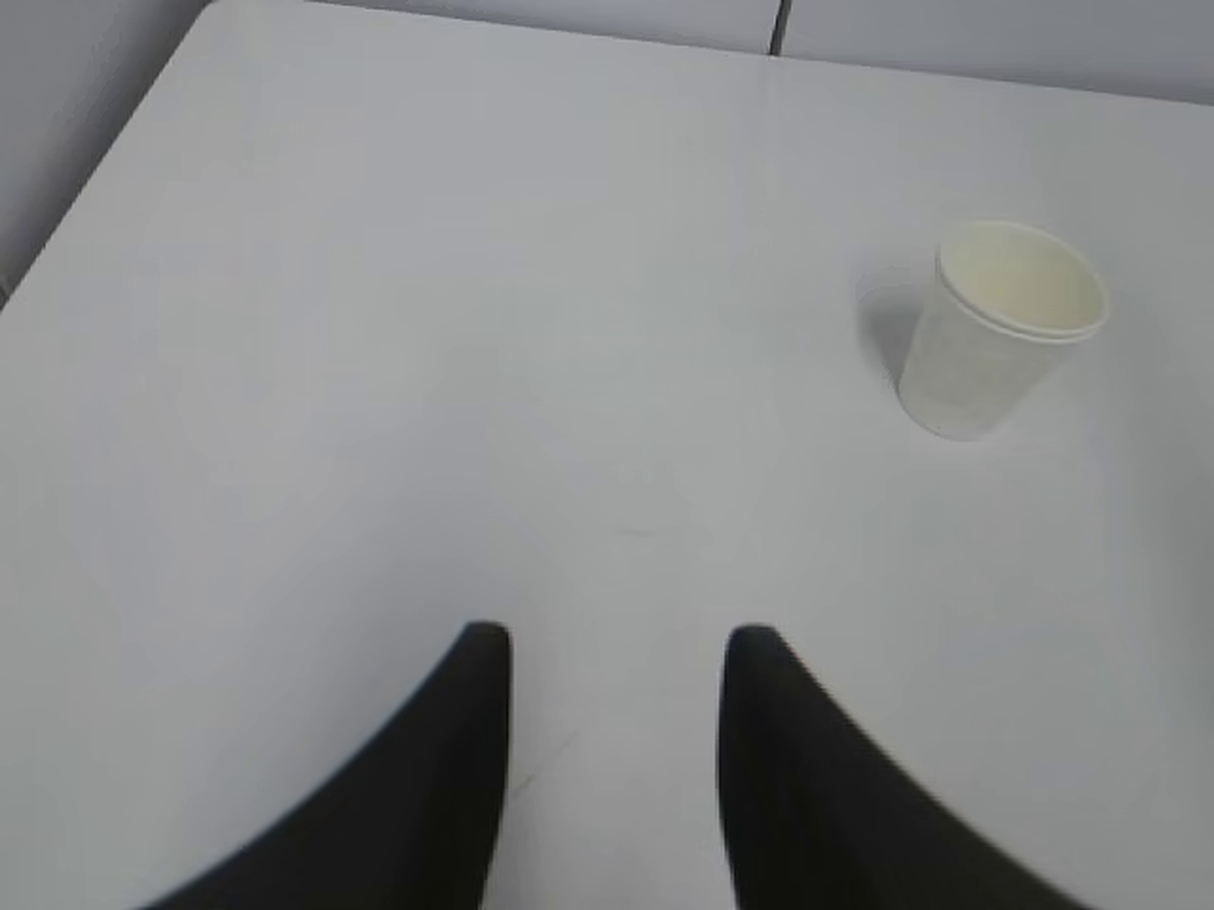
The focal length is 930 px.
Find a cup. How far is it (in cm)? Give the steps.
Location: (1017, 298)
Edge pixels: (937, 273), (1038, 381)
Size in the image = sqrt((1038 - 937)^2 + (381 - 273)^2) = 148 px
True size ≈ 6.2 cm
Depth = focal length * true size / size in the image = 930 * 6.2 / 148 = 39.0 cm
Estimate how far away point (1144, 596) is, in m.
0.387
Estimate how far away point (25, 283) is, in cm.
45.2
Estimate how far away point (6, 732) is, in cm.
31.4
